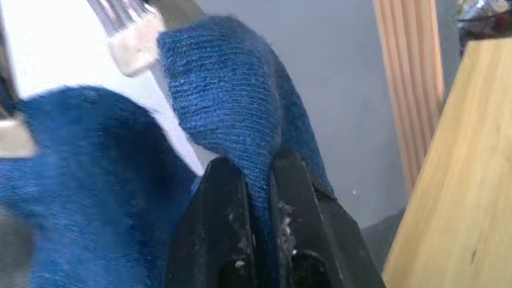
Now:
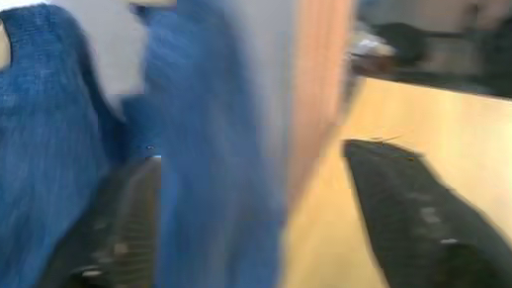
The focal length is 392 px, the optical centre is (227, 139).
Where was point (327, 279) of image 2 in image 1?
[459, 276]
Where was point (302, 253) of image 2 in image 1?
[425, 250]
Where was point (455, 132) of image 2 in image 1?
out of view
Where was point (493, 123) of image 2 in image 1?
out of view
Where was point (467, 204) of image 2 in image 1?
on the gripper
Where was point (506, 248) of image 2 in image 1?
on the gripper
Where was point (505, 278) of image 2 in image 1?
on the gripper
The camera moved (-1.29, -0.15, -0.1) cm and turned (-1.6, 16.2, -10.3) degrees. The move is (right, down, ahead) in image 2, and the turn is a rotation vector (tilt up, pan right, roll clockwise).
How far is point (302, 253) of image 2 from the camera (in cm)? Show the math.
In image 1: (425, 250)
Lens distortion: small
With the camera's turn undone = (425, 250) rotated by (1.6, -16.2, 10.3) degrees = (281, 250)
Disparity in x = 281 - 302 = -21 px
Pixels from centre = 281 - 227 = 54 px
Depth = (focal length · move right - pixels from centre · move ahead) / disparity = (392 · (-1.29) - 54 · (-0.1)) / (-21) = (-505.68 - (-5.4)) / (-21) = -500.28 / (-21) = 23.8 cm
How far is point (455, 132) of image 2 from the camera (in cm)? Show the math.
In image 1: out of view, so can't triangulate
Depth ≈ 35.2 cm
